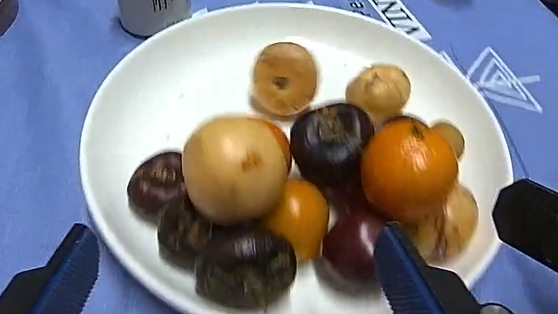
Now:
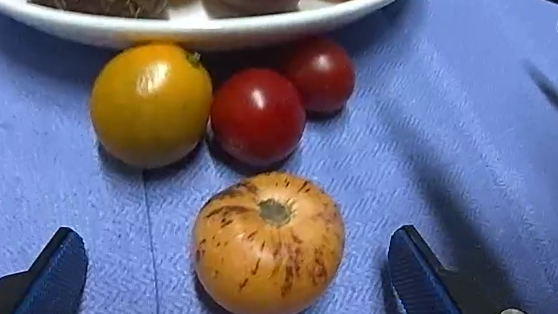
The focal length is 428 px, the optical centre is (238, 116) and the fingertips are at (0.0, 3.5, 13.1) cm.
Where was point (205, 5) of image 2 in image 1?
[315, 269]
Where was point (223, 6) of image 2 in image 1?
[332, 281]
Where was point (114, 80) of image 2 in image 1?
out of view
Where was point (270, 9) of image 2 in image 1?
[370, 293]
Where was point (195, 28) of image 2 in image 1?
out of view
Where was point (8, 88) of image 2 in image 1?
out of view
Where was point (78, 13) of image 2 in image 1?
[218, 303]
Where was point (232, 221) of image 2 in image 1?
out of view
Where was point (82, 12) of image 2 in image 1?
[222, 303]
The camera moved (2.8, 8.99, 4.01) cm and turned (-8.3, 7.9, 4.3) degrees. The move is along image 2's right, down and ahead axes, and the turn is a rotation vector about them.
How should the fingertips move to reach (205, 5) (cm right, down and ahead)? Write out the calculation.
Match in image 1: (315, 269)
Lens distortion: small
With the camera's turn undone = (315, 269) rotated by (8.3, -7.9, -4.3) degrees = (262, 197)
Disparity in y = 197 - 5 = 192 px
Pixels from centre = 197 - 116 = 81 px
Depth = (focal length * move down - pixels from centre * move ahead) / disparity = (428 * 8.99 - 81 * 4.01) / 192 = (3847.72 - 324.81) / 192 = 3522.91 / 192 = 18.3 cm
Right of the camera = (x - centre x) * depth / focal length = (205 - 238) * 18.3 / 428 = -1.4 cm
Down from the camera = (y - centre y) * depth / focal length = (5 - 116) * 18.3 / 428 = -4.7 cm
From the fingertips = (right, down, depth) - fingertips = (-1.4, -4.7, 18.3) - (0.0, 3.5, 13.1) = (-1.4, -8.2, 5.2) cm
Would the fingertips close on that exact spot? no
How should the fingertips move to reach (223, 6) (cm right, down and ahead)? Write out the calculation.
Match in image 1: (332, 281)
Lens distortion: noticeable, but triangulation still works here
With the camera's turn undone = (332, 281) rotated by (8.3, -7.9, -4.3) degrees = (278, 206)
Disparity in y = 206 - 6 = 200 px
Pixels from centre = 206 - 116 = 90 px
Depth = (focal length * move down - pixels from centre * move ahead) / disparity = (428 * 8.99 - 90 * 4.01) / 200 = (3847.72 - 360.9) / 200 = 3486.82 / 200 = 17.4 cm
Right of the camera = (x - centre x) * depth / focal length = (223 - 238) * 17.4 / 428 = -0.6 cm
Down from the camera = (y - centre y) * depth / focal length = (6 - 116) * 17.4 / 428 = -4.5 cm
From the fingertips = (right, down, depth) - fingertips = (-0.6, -4.5, 17.4) - (0.0, 3.5, 13.1) = (-0.6, -8.0, 4.3) cm
Would the fingertips close on that exact spot? no
